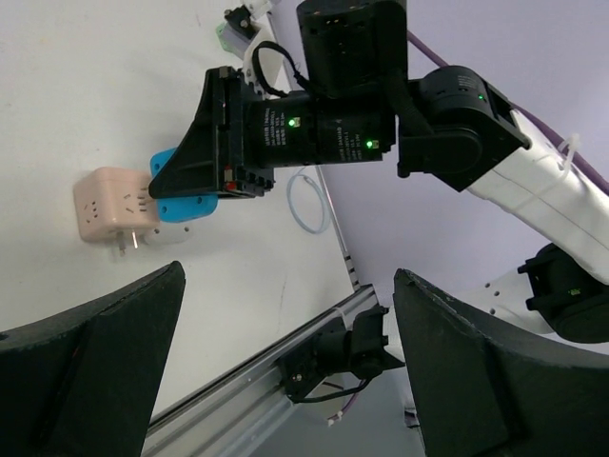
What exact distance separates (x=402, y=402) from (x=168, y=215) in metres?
0.720

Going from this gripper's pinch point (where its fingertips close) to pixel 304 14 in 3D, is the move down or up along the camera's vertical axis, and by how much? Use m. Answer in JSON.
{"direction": "up", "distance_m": 0.148}

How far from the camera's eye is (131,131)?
1.442 ft

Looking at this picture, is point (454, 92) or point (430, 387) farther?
point (454, 92)

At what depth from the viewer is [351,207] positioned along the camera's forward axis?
858mm

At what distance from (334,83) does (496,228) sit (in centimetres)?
58.4

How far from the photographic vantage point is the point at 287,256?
628 millimetres

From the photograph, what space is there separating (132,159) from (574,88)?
0.697m

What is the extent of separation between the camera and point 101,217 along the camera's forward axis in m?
0.336

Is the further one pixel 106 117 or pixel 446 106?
pixel 106 117

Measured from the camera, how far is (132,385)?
0.346 feet

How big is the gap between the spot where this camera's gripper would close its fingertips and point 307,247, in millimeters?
540

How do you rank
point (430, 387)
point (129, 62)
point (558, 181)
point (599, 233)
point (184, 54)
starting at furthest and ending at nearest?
point (184, 54) → point (129, 62) → point (599, 233) → point (558, 181) → point (430, 387)

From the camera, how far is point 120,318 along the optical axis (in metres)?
0.098

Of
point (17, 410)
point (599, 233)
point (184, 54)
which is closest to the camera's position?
point (17, 410)

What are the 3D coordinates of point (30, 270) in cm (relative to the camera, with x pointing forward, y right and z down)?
(31.5, -23.3, 3.4)

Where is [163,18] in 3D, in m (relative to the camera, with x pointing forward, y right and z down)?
(0.538, -0.204, -0.310)

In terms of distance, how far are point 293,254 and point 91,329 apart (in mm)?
560

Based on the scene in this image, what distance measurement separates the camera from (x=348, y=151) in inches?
11.20

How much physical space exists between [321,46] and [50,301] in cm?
30.5

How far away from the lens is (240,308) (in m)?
0.505

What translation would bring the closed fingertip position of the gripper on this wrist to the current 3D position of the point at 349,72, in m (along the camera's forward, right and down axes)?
(0.094, 0.036, -0.121)

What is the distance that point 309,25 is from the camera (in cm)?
22.4

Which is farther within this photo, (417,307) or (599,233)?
(599,233)

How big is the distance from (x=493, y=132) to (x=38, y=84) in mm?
415

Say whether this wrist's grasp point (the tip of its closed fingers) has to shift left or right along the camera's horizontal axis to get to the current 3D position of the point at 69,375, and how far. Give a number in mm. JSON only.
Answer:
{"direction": "left", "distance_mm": 43}

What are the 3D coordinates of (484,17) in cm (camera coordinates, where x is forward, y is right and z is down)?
(67.2, 33.2, -38.9)
